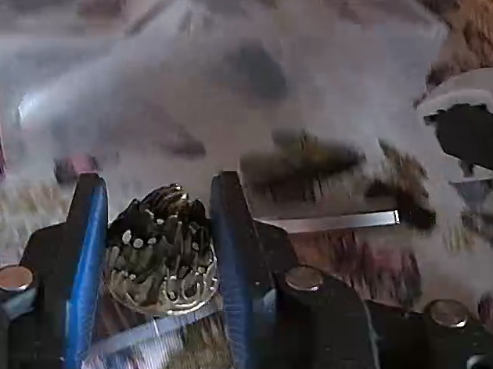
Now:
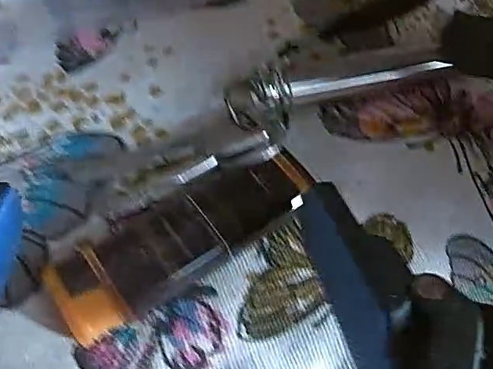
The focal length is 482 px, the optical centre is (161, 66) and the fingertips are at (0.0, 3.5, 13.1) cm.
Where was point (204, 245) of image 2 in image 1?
[139, 320]
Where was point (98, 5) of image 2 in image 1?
[91, 140]
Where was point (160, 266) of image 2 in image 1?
[105, 328]
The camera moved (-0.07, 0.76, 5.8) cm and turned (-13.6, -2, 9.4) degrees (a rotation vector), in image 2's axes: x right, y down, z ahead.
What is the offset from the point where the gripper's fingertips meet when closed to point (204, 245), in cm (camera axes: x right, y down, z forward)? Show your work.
In image 1: (139, 320)
Lens distortion: too large to triangulate
Estimated depth ≈ 11.6 cm
Right of the camera ≈ 1.1 cm
Down from the camera ≈ 4.5 cm
From the fingertips = (right, down, depth) - fingertips = (1.1, 4.5, 11.6) - (0.0, 3.5, 13.1) = (1.1, 1.0, -1.5) cm
If I closed now, would that point be between the fingertips? yes
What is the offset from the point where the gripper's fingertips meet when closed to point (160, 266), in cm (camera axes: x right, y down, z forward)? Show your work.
In image 1: (105, 328)
Lens distortion: too large to triangulate
Estimated depth ≈ 11.2 cm
Right of the camera ≈ 0.0 cm
Down from the camera ≈ 5.0 cm
From the fingertips = (right, down, depth) - fingertips = (0.0, 5.0, 11.2) - (0.0, 3.5, 13.1) = (0.0, 1.5, -1.9) cm
If I closed now, would that point be between the fingertips? yes
